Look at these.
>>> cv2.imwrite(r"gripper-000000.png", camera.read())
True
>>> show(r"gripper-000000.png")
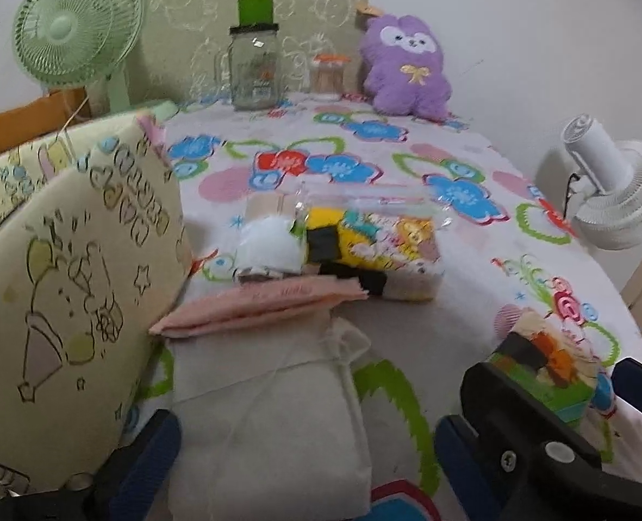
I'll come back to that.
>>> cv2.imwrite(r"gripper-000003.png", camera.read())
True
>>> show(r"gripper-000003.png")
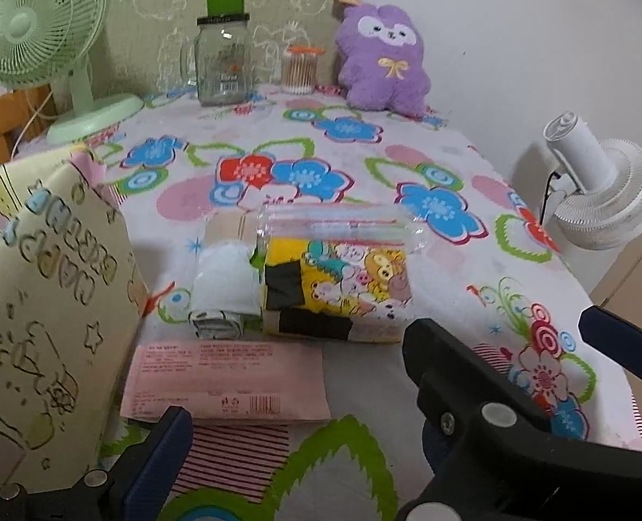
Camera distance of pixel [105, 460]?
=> approx. 10.5 cm
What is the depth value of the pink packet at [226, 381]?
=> approx. 13.5 cm
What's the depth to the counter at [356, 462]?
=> approx. 11.9 cm
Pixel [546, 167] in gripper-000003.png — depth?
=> approx. 68.3 cm
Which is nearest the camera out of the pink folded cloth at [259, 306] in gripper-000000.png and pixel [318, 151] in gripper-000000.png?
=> the pink folded cloth at [259, 306] in gripper-000000.png
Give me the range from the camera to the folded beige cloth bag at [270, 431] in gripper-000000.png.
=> approx. 10.0 cm
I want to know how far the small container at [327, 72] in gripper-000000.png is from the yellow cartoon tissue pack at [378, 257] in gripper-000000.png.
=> approx. 44.4 cm
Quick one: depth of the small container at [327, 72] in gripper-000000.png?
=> approx. 48.6 cm
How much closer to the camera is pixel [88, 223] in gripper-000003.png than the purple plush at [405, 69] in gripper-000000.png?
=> 33.4 cm
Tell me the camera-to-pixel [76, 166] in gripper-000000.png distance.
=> approx. 8.5 cm
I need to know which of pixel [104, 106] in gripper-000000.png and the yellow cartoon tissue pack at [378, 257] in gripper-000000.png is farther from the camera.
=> pixel [104, 106] in gripper-000000.png
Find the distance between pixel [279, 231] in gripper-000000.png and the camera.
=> approx. 19.5 cm
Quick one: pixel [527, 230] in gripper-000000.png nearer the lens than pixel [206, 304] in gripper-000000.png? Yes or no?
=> no
